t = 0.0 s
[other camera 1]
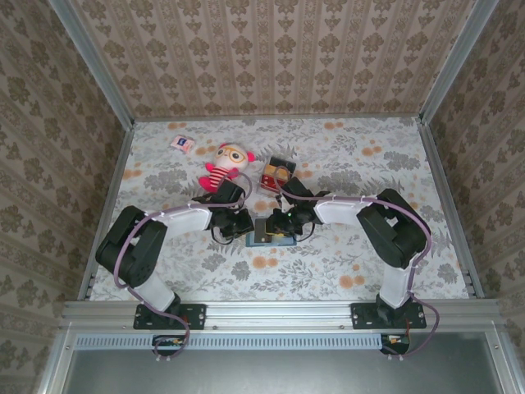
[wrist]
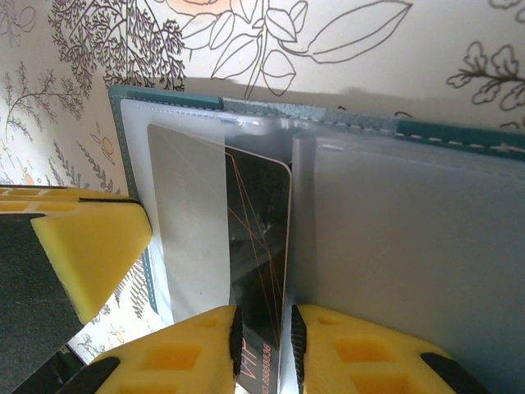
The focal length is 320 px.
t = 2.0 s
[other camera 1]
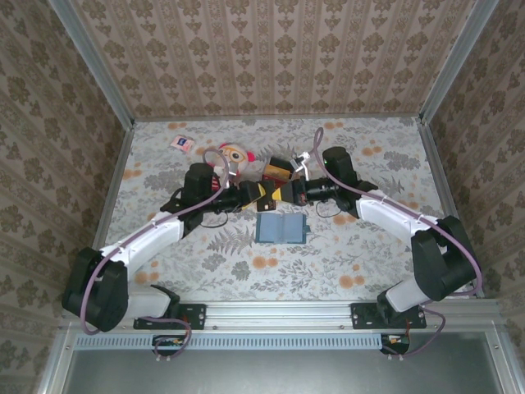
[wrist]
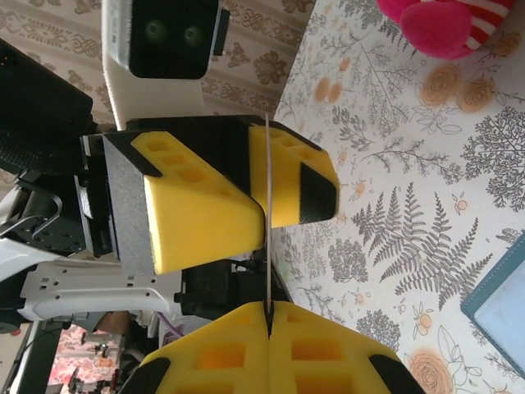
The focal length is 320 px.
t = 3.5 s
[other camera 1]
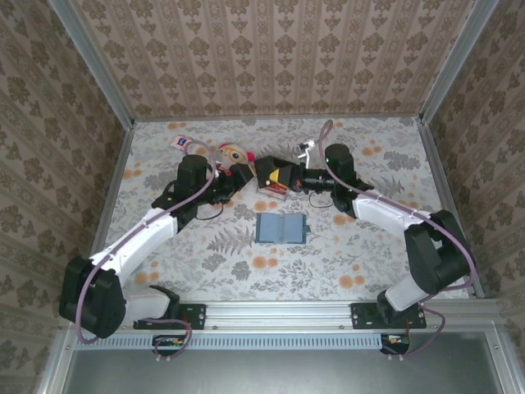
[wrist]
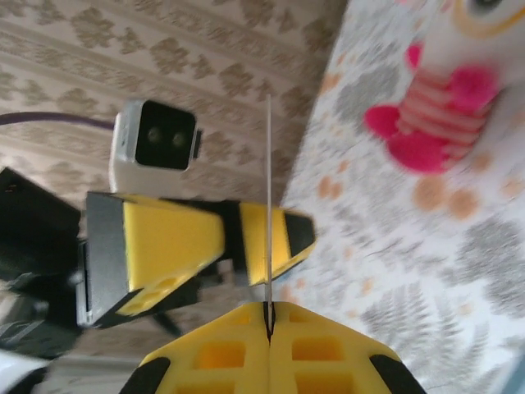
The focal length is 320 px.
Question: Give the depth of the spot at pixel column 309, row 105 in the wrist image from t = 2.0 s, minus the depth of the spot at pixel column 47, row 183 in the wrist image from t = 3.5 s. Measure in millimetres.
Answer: -95 millimetres

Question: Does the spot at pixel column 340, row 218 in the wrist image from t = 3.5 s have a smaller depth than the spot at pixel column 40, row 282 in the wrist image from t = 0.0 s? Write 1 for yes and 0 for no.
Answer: 0

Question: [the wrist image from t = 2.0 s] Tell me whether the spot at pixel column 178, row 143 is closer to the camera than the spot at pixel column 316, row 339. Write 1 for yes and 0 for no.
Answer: 0

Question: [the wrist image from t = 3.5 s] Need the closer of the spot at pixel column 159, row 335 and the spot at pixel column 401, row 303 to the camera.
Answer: The spot at pixel column 401, row 303

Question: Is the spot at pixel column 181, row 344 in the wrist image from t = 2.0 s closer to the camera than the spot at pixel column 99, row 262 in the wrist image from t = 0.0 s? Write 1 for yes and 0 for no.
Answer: 1

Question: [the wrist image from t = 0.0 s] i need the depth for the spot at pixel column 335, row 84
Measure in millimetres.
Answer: 66 millimetres

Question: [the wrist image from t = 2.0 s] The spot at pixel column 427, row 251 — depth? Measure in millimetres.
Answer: 274 millimetres

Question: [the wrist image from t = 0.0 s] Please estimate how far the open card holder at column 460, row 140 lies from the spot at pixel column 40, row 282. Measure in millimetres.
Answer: 107 millimetres

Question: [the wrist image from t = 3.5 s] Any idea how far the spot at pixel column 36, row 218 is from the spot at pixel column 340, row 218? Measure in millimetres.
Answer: 365 millimetres

